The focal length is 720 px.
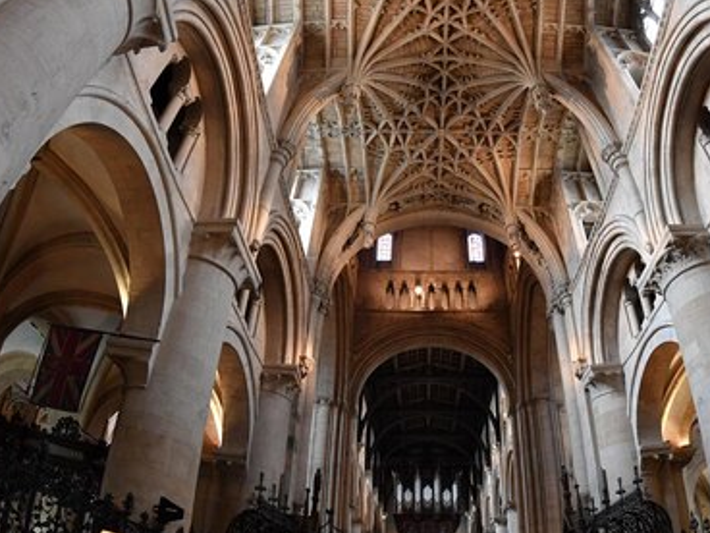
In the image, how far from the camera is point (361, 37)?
65.9 ft

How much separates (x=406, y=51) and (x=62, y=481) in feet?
52.8

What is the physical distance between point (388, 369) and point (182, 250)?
83.2ft

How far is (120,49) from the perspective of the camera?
10.1 meters

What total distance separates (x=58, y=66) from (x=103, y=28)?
3.70ft

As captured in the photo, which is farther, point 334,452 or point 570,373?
point 334,452

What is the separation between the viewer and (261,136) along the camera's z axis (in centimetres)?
1688

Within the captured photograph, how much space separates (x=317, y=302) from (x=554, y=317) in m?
7.49

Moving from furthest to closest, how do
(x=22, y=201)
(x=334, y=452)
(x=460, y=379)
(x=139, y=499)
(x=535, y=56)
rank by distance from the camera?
(x=460, y=379), (x=334, y=452), (x=535, y=56), (x=22, y=201), (x=139, y=499)

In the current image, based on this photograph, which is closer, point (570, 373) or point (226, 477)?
point (226, 477)

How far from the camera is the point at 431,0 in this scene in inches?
765

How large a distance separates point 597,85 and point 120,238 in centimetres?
1311

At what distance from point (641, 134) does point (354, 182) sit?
10.5 m

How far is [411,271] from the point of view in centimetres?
3114

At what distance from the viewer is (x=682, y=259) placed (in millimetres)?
14065

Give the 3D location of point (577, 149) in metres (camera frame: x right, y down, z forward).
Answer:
(7.23, -3.78, 22.67)

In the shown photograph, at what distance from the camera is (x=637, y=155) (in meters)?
16.7

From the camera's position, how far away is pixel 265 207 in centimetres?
1671

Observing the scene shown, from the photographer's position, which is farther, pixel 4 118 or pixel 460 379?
pixel 460 379

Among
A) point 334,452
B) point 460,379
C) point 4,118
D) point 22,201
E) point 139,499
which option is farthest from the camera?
point 460,379

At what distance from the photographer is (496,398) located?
38027 mm

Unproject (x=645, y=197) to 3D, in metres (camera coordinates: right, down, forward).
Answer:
(6.72, -1.58, 16.08)

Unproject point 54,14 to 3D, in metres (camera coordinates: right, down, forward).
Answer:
(-3.28, -2.78, 8.18)
